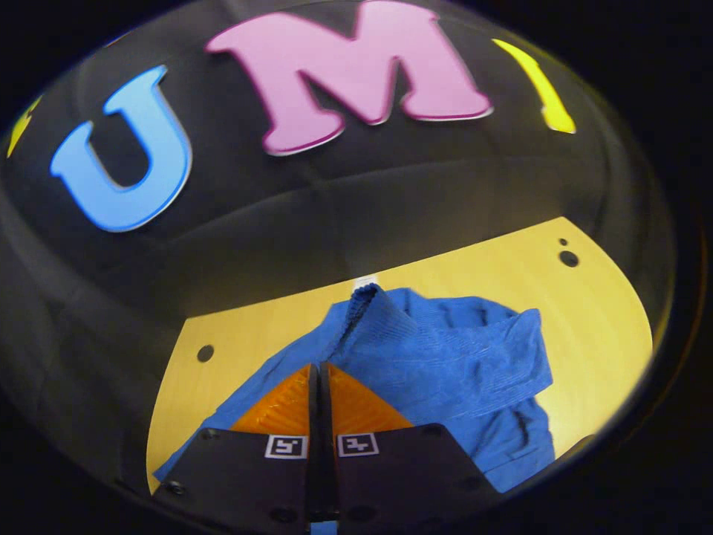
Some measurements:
Question: Find the depth of point column 444, row 437.
[a] 0.094 m [b] 0.059 m
Answer: [b]

Question: What's the additional depth of point column 380, row 258 compared with point column 280, row 183?
[a] 0.364 m [b] 0.078 m [c] 0.169 m [d] 0.787 m
Answer: [c]

Question: Is point column 420, row 104 nearer to the point the photo was taken from than point column 281, row 287?
[a] No [b] Yes
Answer: [b]

